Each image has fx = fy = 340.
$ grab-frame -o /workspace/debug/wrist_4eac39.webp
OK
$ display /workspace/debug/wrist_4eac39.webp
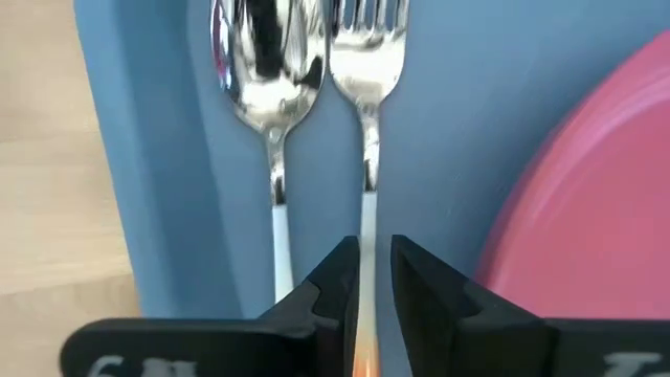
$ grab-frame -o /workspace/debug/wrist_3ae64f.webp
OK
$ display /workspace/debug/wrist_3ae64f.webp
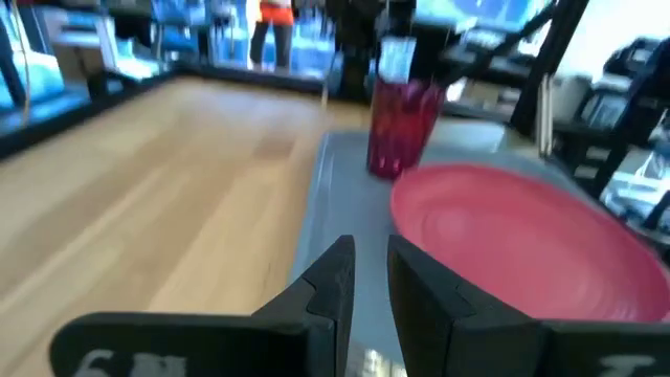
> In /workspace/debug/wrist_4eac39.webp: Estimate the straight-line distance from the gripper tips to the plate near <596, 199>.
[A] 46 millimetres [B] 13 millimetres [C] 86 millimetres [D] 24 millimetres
C
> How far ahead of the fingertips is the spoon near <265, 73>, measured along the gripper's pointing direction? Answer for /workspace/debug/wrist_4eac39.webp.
11 millimetres.
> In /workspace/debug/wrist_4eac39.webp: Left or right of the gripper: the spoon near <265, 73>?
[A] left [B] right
A
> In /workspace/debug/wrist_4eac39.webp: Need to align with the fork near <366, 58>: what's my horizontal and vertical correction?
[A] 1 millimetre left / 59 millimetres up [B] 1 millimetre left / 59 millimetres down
A
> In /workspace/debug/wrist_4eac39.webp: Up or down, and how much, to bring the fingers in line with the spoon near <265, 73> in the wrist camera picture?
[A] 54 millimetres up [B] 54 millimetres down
A
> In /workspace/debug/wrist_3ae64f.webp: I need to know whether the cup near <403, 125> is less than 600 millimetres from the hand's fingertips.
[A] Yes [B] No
A
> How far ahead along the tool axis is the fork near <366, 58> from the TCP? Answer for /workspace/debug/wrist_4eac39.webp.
19 millimetres.
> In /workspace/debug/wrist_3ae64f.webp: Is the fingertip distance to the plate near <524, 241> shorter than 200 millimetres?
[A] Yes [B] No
B
